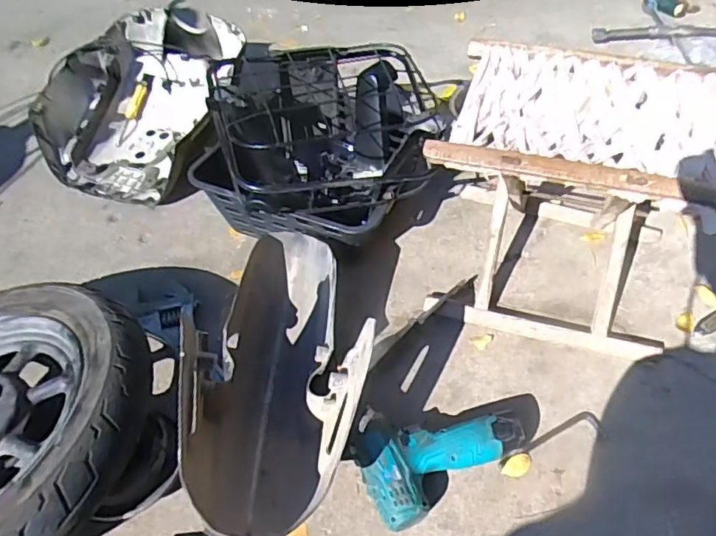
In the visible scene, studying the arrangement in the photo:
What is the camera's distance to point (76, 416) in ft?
1.81

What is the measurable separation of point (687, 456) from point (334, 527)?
15.24 inches

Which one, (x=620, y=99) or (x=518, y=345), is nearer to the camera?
(x=620, y=99)

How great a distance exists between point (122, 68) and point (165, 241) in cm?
30.2

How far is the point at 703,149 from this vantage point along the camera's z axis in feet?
1.73

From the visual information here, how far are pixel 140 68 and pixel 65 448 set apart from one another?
0.63 metres

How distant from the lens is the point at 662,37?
1.03 meters

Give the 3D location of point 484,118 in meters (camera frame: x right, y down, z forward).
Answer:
(0.137, -0.160, 0.604)

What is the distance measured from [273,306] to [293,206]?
0.13 meters

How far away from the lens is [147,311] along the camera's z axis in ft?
2.40

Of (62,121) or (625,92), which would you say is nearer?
(625,92)

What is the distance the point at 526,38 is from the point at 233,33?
0.56m

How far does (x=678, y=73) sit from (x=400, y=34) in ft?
2.04

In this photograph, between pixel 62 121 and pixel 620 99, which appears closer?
pixel 620 99

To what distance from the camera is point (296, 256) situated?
0.72m

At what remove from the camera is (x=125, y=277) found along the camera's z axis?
0.79 m

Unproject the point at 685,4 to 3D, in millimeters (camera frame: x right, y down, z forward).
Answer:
(637, -513, 1072)

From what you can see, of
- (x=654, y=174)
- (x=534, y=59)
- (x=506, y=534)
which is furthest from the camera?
(x=534, y=59)

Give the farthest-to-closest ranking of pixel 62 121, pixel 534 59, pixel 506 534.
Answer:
1. pixel 62 121
2. pixel 534 59
3. pixel 506 534

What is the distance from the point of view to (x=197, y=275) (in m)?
0.79

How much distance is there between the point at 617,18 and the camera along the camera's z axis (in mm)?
1091

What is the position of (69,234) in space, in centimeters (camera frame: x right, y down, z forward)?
(-40.4, -4.7, 82.2)

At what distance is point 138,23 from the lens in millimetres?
904
